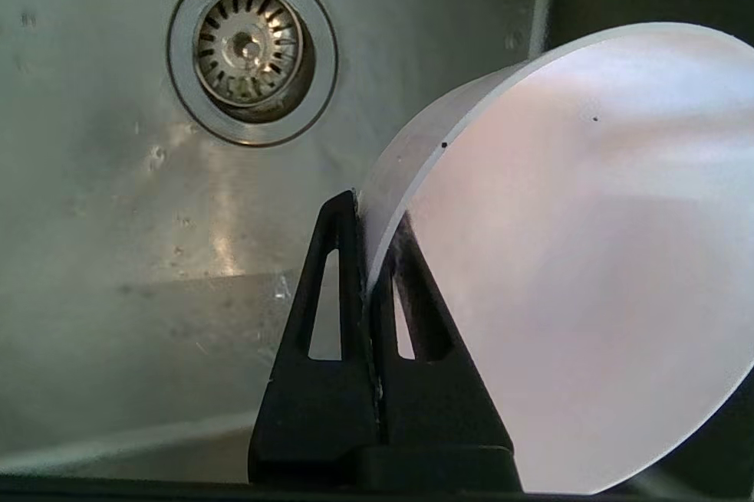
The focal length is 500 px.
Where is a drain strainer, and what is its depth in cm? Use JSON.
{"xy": [250, 37], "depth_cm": 32.1}
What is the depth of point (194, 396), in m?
0.361
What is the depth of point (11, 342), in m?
0.306
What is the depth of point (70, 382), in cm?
32.6
